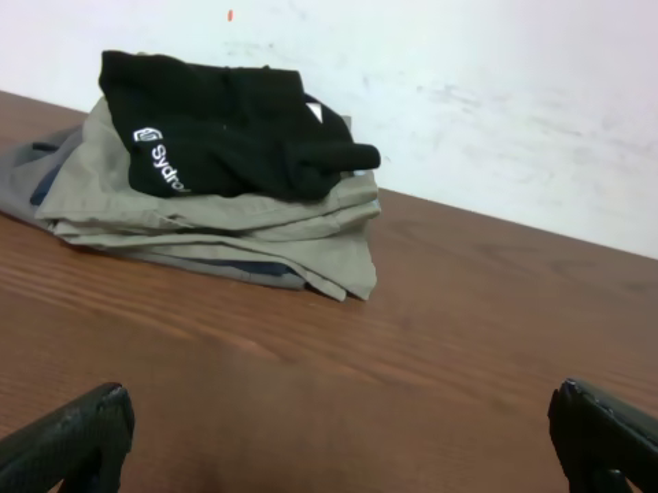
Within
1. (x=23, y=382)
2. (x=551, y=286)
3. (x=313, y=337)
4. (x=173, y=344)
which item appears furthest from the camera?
(x=551, y=286)

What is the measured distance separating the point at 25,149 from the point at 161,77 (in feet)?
0.492

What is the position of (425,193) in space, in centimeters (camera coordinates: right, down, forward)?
(13.4, -7.3, 61.4)

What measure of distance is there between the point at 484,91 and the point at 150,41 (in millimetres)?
416

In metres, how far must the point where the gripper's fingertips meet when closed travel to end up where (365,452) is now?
0.207

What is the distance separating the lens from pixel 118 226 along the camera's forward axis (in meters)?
0.350

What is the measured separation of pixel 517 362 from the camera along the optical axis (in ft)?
1.243

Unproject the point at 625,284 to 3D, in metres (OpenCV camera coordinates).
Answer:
(0.372, 0.047, 0.543)

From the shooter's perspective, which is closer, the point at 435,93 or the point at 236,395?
the point at 236,395

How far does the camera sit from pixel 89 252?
380 mm

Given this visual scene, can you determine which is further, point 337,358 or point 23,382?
point 337,358

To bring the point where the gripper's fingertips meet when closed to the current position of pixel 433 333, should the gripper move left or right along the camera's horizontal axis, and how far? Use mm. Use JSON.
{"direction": "right", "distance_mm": 90}

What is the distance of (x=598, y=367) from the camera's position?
395 millimetres

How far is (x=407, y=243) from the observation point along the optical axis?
509mm

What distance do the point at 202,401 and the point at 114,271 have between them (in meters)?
0.148

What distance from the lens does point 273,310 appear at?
1.213 ft

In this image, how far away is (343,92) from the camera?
0.555 m

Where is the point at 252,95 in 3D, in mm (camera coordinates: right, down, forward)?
(-74, -148, 438)

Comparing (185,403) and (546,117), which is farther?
(546,117)

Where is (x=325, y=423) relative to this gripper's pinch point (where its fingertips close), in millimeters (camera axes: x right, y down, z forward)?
(-4, 82, 194)

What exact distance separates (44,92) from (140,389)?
51.5 centimetres

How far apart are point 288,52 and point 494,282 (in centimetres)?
36.3

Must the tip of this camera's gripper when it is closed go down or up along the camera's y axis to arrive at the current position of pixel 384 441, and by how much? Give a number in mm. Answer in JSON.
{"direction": "down", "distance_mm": 93}

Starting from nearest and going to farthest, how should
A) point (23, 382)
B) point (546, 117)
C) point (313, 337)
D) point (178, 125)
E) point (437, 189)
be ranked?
point (23, 382)
point (313, 337)
point (178, 125)
point (546, 117)
point (437, 189)

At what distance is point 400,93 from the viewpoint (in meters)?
0.547

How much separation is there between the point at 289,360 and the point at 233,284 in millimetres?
94

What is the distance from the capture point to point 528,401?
0.341 m
